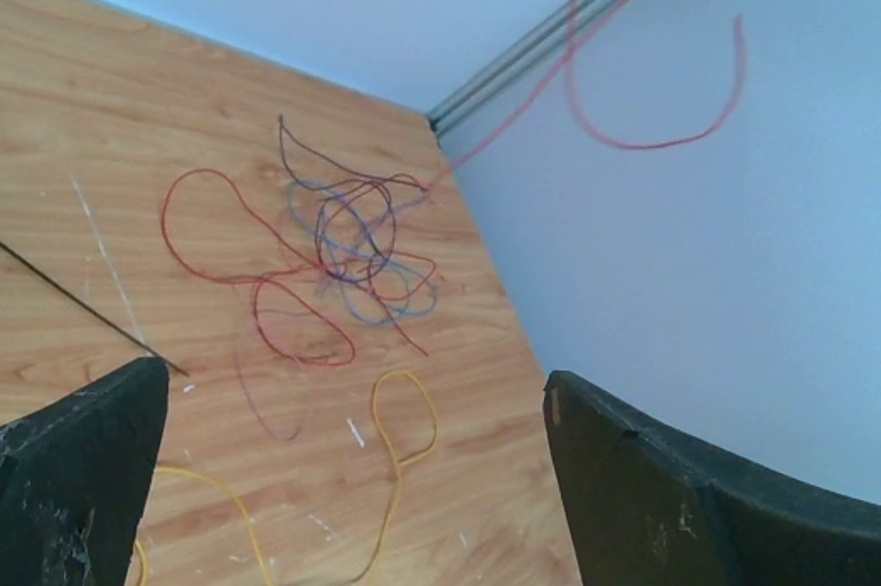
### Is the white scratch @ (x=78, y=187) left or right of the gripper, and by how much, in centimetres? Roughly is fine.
Around 20 cm left.

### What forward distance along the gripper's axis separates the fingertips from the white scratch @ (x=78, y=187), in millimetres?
269 mm.

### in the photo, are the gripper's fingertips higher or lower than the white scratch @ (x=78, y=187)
In the photo, the gripper's fingertips appear lower than the white scratch @ (x=78, y=187).

